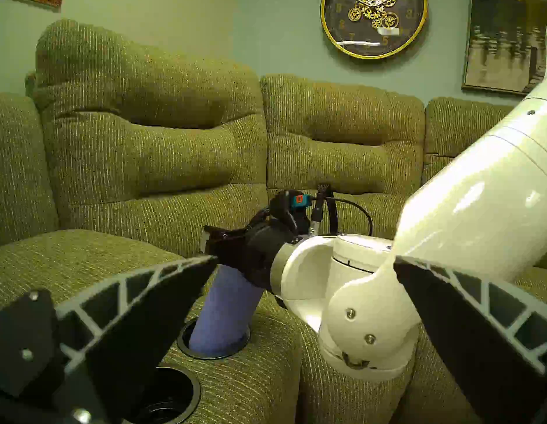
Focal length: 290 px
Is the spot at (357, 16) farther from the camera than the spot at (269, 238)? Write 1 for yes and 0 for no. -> 1
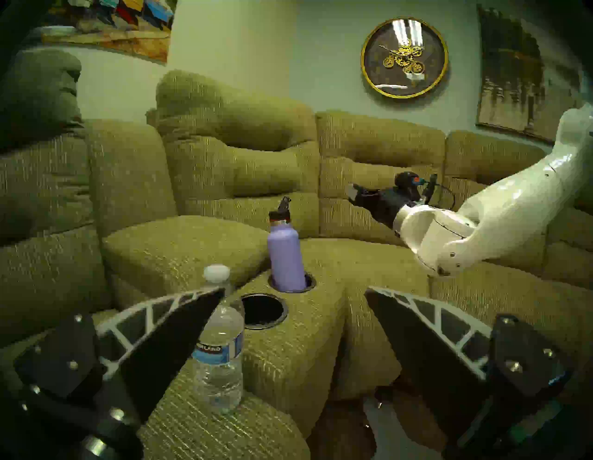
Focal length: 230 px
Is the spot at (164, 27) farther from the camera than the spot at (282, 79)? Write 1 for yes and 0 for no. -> 0
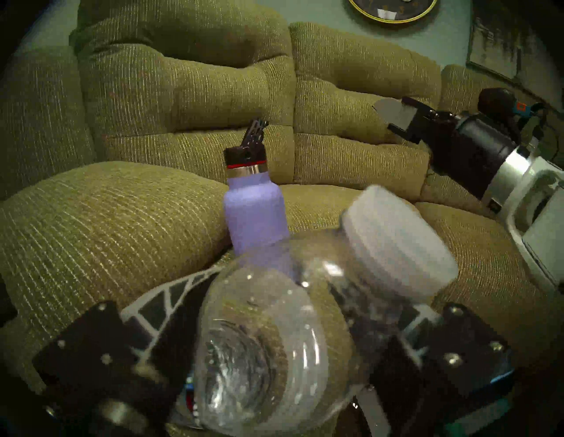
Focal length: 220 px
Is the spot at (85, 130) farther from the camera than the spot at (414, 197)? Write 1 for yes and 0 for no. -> 0
